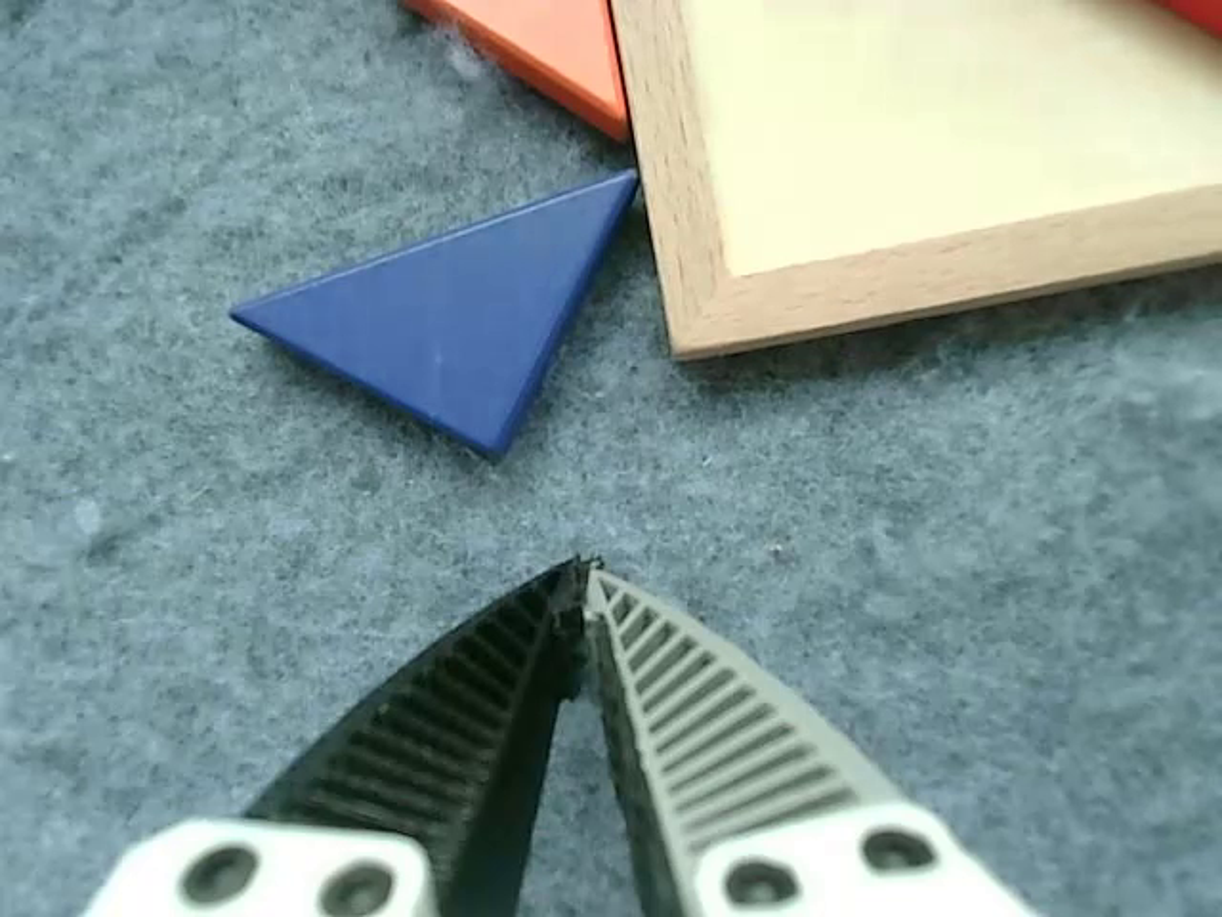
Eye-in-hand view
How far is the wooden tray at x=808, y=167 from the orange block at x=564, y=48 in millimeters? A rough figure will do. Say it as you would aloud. Forty-one millimetres.
